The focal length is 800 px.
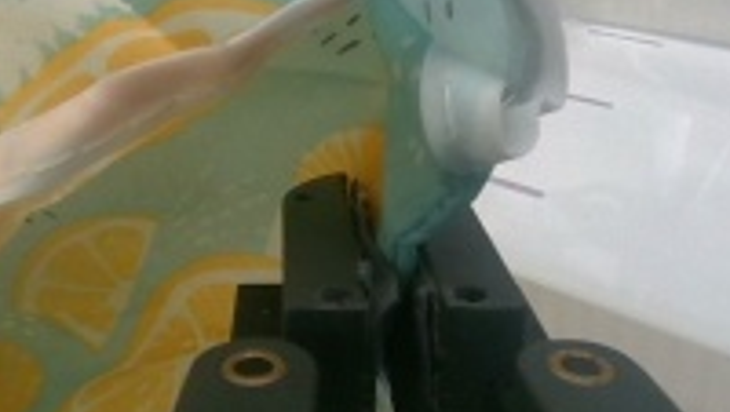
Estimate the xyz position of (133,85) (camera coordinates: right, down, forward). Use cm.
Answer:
(-2.8, -1.4, 9.2)

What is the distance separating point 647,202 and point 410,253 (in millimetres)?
230

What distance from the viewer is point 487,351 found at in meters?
0.080

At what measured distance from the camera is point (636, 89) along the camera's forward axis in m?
0.352

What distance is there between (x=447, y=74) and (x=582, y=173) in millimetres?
238

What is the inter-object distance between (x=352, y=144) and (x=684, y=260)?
0.207m

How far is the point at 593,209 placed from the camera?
302 mm

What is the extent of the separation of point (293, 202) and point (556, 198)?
0.224 metres

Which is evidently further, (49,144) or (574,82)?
(574,82)

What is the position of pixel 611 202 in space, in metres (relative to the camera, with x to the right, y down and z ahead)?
(0.091, -0.001, 0.304)

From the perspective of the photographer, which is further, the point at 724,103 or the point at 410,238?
the point at 724,103

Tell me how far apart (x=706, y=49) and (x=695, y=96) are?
0.038 m

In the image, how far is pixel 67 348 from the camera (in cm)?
13.3

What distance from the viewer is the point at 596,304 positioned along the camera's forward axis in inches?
8.78

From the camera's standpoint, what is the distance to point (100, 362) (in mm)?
134

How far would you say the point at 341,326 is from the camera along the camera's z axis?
0.258 ft

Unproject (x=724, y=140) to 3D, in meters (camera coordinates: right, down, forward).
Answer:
(0.139, -0.026, 0.320)

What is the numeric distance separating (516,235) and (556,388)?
0.764 feet

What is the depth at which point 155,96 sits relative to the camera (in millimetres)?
93

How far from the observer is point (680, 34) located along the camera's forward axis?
0.374m
